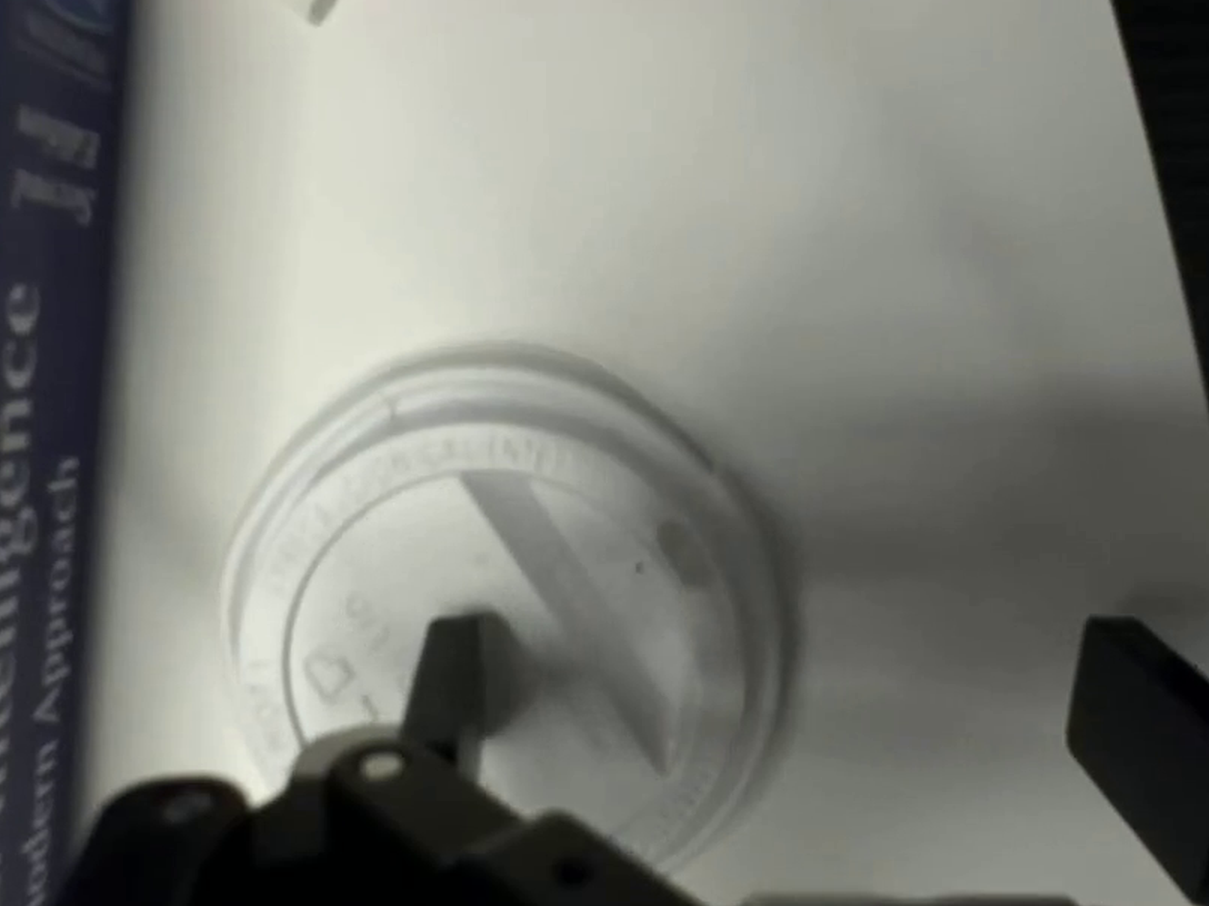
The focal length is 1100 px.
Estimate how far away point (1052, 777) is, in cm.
18.2
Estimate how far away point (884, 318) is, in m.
0.169
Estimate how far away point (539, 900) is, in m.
0.088
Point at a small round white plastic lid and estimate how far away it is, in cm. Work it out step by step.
Location: (488, 489)
Edges: (240, 527), (783, 649)
Apparent size = √((783 − 240)² + (649 − 527)²) = 557 px
Real size ≈ 8.9 cm
Depth = focal length × real size ÷ apparent size = 1100 × 8.9 ÷ 557 = 17.6 cm
